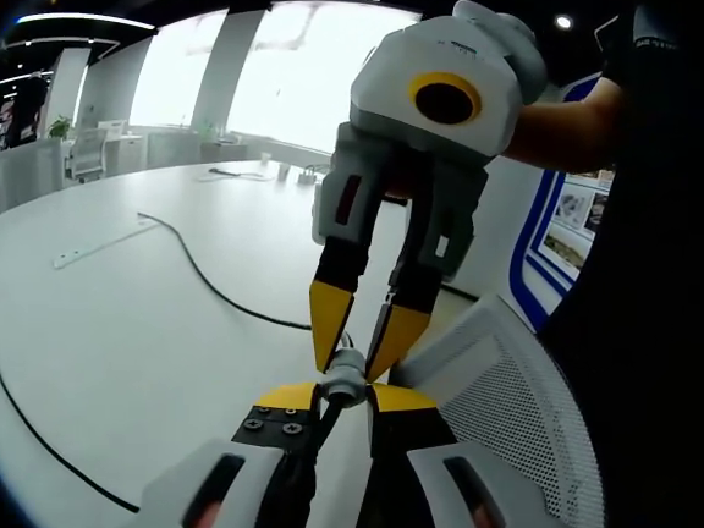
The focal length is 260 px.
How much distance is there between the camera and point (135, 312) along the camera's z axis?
0.263m

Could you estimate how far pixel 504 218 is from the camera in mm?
2103

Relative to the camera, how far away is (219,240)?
20.74 inches

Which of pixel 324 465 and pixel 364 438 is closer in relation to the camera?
pixel 324 465

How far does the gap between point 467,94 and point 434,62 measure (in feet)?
0.058

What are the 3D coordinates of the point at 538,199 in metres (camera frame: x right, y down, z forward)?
(1.580, -0.546, 1.726)

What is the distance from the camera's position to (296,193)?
3.748ft

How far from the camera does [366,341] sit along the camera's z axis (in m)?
0.386

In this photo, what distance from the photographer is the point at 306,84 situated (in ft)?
7.379

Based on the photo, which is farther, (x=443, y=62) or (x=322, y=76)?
(x=322, y=76)

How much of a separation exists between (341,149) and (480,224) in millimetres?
2431

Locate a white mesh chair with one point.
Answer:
(499,374)

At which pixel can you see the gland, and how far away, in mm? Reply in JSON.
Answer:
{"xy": [342, 372], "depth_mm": 120}

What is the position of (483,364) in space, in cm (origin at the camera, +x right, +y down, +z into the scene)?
(15.1, 11.4, 25.2)

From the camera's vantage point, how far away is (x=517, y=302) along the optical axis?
71.43 inches

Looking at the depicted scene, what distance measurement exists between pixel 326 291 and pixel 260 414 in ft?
0.224

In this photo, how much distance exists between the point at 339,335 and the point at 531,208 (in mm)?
2356

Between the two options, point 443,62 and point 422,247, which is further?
point 422,247

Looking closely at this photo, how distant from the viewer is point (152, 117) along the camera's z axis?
2.723 meters
